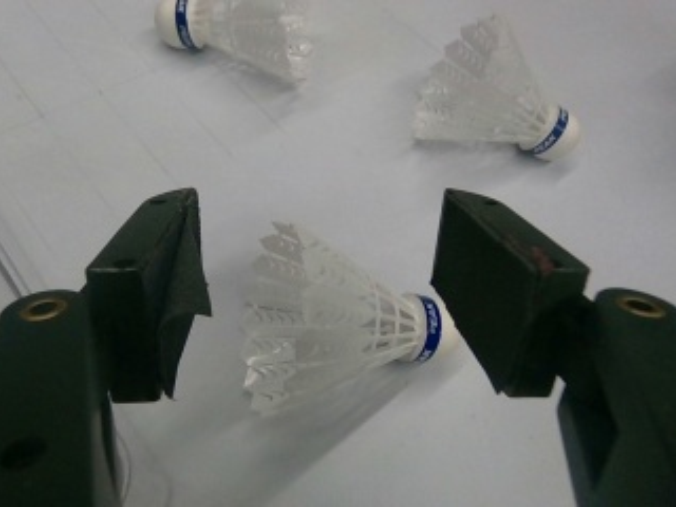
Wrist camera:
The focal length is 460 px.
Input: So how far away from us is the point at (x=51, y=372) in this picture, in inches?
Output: 2.3 inches.
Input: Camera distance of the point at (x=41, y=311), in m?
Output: 0.072 metres.
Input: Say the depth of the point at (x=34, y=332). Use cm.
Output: 6.6 centimetres.
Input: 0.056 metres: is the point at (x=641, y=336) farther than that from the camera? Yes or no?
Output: Yes.
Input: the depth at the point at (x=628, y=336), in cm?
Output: 7.3 centimetres.
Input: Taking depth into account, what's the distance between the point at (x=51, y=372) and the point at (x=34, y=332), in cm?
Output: 1.0 centimetres.
